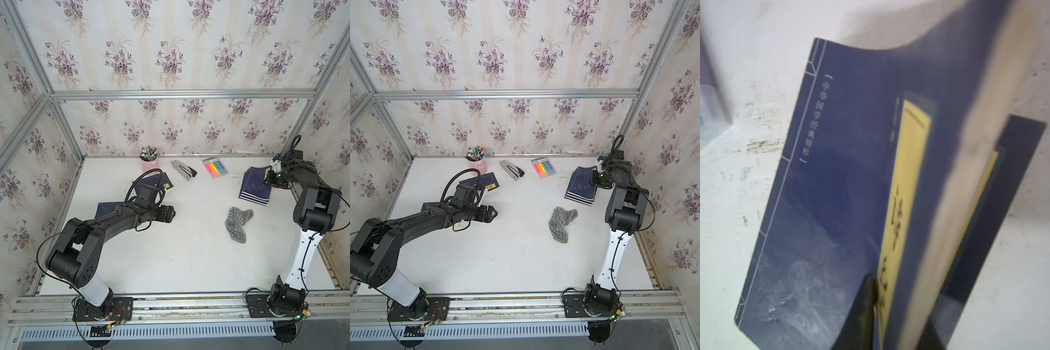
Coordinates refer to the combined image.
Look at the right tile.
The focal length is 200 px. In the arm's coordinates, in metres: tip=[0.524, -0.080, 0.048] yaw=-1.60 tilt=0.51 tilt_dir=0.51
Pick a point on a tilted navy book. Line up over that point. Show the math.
Tilted navy book: at (845, 181)
Where the gripper would land: (900, 251)
Gap right in the picture ~ -0.026 m
Gap up in the picture ~ 0.046 m
Picture right, in the arm's axes = (cos(yaw), sin(yaw)) = (cos(-1.60), sin(-1.60)) = (-0.029, -1.000)
Picture up, in the arm's axes = (-sin(yaw), cos(yaw)) = (1.000, -0.029)
Move = gap right * picture right + gap up * picture up = -0.026 * (-0.029, -1.000) + 0.046 * (1.000, -0.029) = (0.047, 0.025) m
New position = tip + move = (0.524, -0.080) + (0.047, 0.025) = (0.571, -0.055) m
Distance to move = sqrt(0.047**2 + 0.025**2) = 0.053 m
Already lined up (within 0.02 m)? 0.053 >= 0.02, so no
